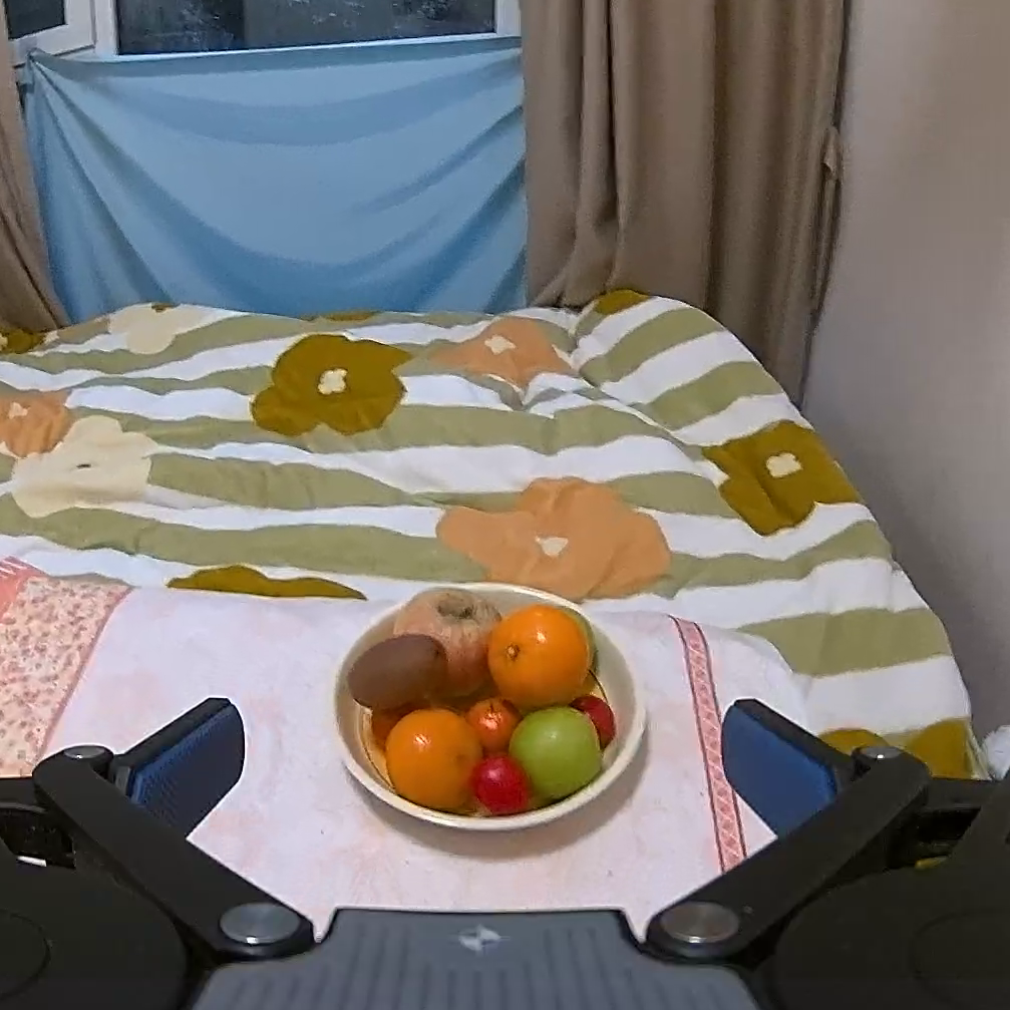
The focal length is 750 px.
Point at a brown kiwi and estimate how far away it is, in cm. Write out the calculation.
Pixel: (401, 670)
Edge pixels: (388, 638), (405, 703)
Size in pixels = √((405 - 388)² + (703 - 638)²) = 67 px
True size ≈ 3.9 cm
Distance = focal length × true size / size in pixels = 750 × 3.9 / 67 = 43.7 cm
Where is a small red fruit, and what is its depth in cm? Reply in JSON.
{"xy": [602, 715], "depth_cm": 44.9}
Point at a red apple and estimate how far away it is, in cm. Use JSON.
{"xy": [456, 620], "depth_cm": 46.4}
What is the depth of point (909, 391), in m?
1.114
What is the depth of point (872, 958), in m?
0.047
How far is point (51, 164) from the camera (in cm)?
140.2
